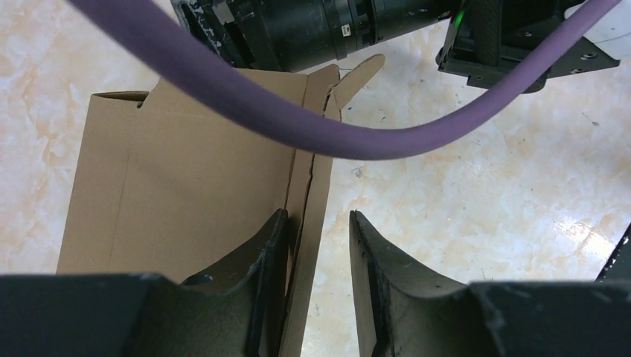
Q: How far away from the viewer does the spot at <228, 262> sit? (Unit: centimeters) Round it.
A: 9 centimeters from the camera.
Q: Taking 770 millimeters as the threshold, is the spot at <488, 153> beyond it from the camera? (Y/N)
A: N
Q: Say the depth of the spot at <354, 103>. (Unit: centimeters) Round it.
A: 31 centimeters from the camera.
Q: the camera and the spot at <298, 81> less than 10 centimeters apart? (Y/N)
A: N
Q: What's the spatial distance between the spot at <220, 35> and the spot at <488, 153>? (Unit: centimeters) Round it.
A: Around 27 centimeters.
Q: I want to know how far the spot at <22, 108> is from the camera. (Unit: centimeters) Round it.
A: The camera is 30 centimeters from the spot at <22, 108>.
